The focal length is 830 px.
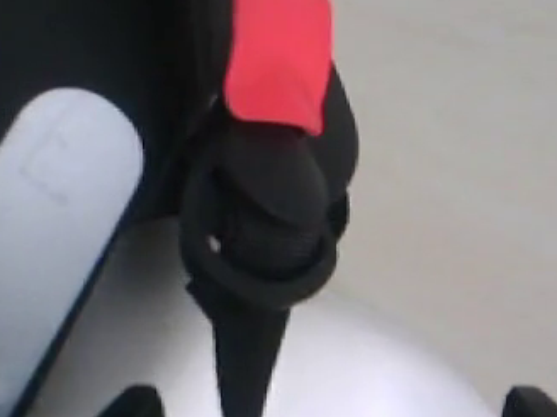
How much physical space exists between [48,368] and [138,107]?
43mm

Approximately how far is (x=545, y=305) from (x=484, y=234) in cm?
5.4

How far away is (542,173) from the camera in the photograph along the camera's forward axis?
45.7 centimetres

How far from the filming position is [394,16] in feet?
1.82

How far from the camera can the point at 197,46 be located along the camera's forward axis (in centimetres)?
13.3

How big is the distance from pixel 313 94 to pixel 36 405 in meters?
0.07

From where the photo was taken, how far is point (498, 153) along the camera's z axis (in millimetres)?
475

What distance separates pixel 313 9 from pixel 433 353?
33.0 centimetres

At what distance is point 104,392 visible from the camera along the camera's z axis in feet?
0.47

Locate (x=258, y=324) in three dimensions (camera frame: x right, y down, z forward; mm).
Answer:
(-3, 19, 136)

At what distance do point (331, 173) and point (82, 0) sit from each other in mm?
51

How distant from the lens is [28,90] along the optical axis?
0.417 feet

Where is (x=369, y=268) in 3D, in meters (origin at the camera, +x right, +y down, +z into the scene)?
(0.053, 0.035, 0.483)

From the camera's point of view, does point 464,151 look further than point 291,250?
Yes

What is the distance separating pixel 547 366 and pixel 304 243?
0.31 meters

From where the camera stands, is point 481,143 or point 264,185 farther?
point 481,143

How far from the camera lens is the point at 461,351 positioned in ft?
1.43

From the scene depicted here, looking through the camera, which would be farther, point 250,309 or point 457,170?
point 457,170

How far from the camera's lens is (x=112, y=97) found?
135 mm

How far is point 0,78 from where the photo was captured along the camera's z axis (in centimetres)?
12.5

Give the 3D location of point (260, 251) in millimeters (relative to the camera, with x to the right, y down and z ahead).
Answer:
(-3, 7, 130)
